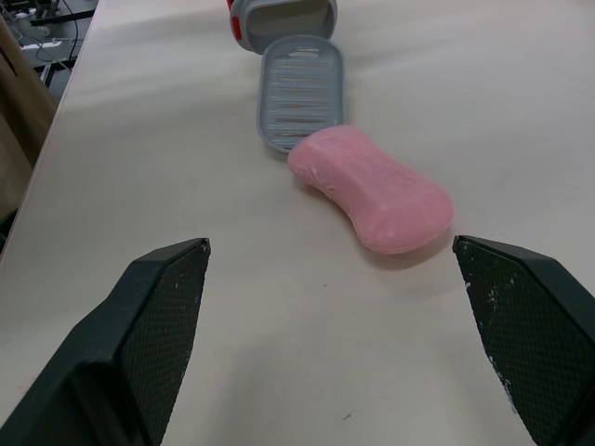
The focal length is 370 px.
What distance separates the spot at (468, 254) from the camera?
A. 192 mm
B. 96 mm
B. 96 mm
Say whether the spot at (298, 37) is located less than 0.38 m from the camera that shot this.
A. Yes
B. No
A. Yes
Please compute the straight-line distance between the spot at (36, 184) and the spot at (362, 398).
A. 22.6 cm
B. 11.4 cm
A. 22.6 cm
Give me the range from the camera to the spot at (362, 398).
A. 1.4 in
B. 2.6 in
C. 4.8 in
C. 4.8 in
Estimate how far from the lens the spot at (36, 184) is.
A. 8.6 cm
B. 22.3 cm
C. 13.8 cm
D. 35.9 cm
B. 22.3 cm
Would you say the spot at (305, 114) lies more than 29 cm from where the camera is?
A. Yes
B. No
B. No
